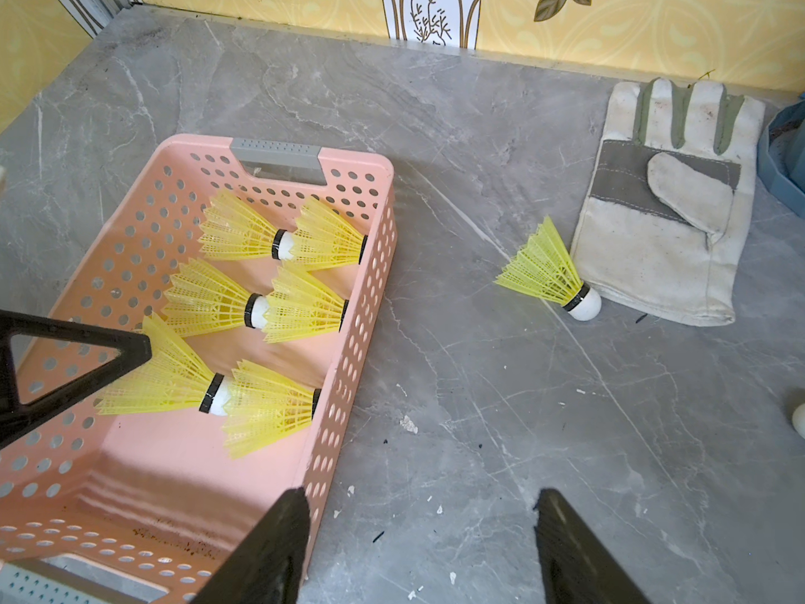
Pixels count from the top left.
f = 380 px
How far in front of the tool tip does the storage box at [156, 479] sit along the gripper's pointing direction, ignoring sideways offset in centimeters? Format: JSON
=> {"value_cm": 13.6}
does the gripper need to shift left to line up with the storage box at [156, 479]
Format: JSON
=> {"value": true}
